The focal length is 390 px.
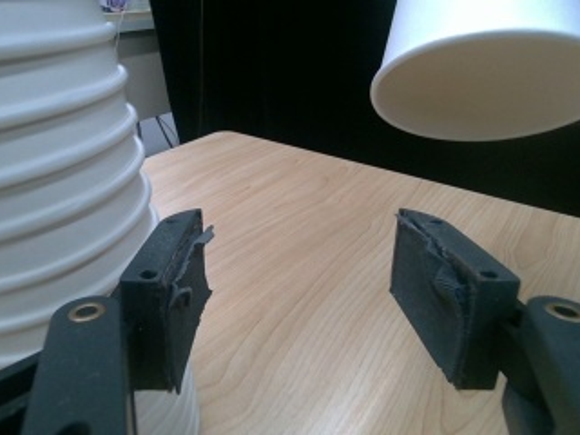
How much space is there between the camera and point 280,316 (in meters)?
0.283

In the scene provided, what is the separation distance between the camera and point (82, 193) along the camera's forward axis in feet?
0.351

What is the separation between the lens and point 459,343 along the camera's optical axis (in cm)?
7.7

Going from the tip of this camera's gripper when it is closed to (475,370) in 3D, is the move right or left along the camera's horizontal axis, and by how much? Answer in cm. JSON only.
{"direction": "right", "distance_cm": 3.5}

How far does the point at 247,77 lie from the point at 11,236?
4.364 feet

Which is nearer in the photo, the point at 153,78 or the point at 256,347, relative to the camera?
the point at 256,347

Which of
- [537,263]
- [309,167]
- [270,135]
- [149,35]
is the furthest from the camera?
[149,35]

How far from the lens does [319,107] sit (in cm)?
121.1

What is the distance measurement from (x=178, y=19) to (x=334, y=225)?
1.235m

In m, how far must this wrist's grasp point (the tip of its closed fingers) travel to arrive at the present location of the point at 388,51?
0.096

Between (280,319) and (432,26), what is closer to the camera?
(432,26)

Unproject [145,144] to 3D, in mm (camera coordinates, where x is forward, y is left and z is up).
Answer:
(1747, 658, 335)

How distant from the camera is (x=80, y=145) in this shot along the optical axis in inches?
4.04

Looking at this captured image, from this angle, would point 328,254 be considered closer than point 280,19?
Yes

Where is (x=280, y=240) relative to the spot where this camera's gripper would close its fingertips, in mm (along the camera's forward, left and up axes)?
(252, 11, -13)

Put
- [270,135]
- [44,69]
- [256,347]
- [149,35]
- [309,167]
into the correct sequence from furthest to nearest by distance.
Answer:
[149,35] > [270,135] > [309,167] > [256,347] > [44,69]

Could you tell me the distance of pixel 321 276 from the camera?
32.3cm

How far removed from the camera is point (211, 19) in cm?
128.2

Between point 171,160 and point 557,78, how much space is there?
0.462 meters

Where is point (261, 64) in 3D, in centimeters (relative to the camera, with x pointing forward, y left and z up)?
(130.1, 9.5, 50.9)

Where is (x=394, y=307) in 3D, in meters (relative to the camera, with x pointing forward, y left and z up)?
(0.295, -0.076, -0.066)

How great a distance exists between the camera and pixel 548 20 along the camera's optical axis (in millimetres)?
129

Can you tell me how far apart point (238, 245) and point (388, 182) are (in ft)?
0.687

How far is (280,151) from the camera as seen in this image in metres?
0.561

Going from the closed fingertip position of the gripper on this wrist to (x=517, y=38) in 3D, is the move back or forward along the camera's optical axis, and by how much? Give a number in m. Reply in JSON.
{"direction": "forward", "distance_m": 0.018}

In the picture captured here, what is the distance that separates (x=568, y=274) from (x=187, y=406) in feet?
1.026

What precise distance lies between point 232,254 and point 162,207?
0.124 m
